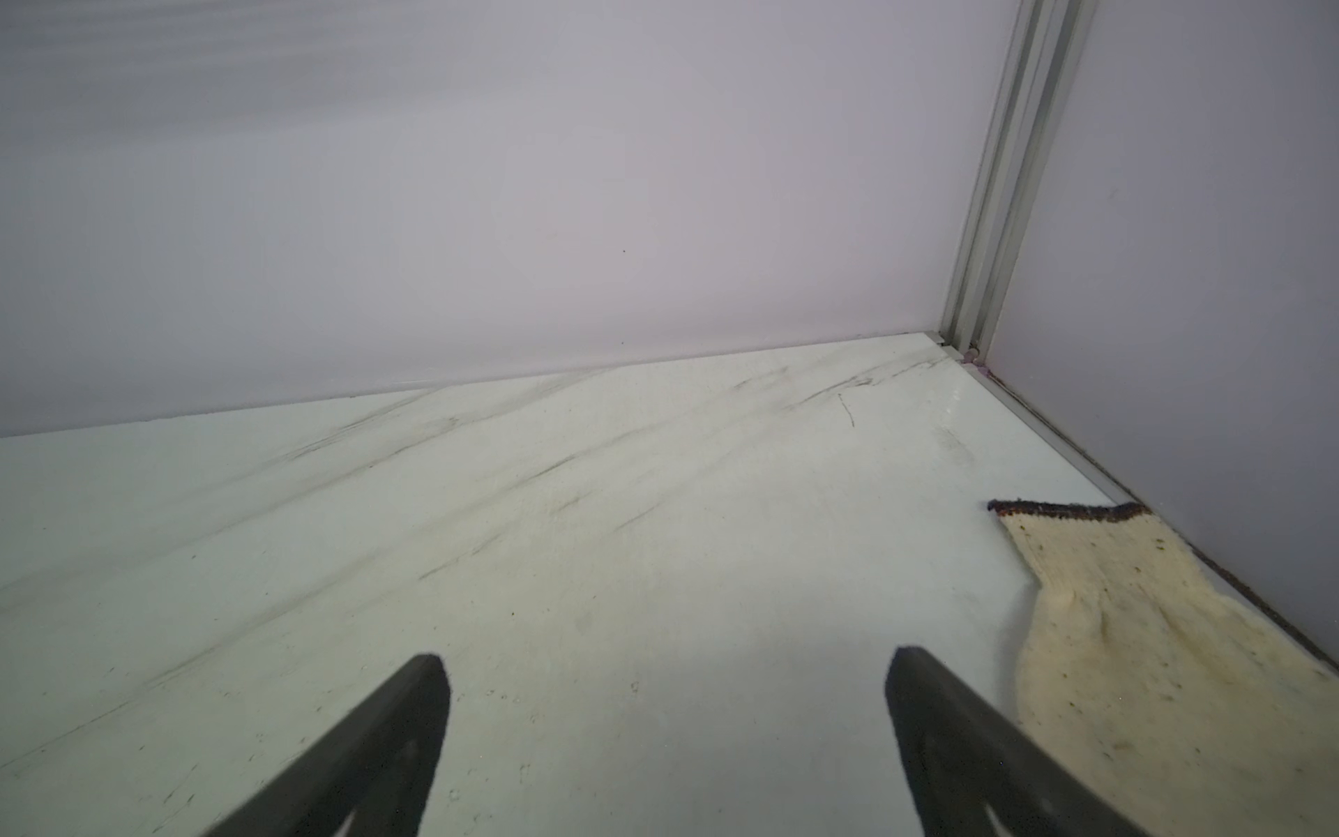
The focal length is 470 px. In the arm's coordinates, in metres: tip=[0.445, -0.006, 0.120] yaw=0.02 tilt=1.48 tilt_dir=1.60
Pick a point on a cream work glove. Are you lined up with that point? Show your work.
Cream work glove: pixel (1130, 651)
Spot straight below the gripper: below the picture
Offset right in the picture ≈ 0.179 m
Offset up in the picture ≈ 0.058 m
Picture right, in the arm's axes = (cos(yaw), sin(yaw)) = (cos(0.02), sin(0.02)) = (1.000, 0.020)
Picture up, in the arm's axes = (-sin(yaw), cos(yaw)) = (-0.020, 1.000)
Move = offset right × picture right + offset up × picture up = 0.179 × (1.000, 0.020) + 0.058 × (-0.020, 1.000) = (0.178, 0.062) m
New position = tip + move = (0.445, -0.006) + (0.178, 0.062) = (0.623, 0.056) m
Length of the move = √(0.178² + 0.062²) = 0.188 m
Lined up (within 0.02 m)? 0.188 ≥ 0.02, so no
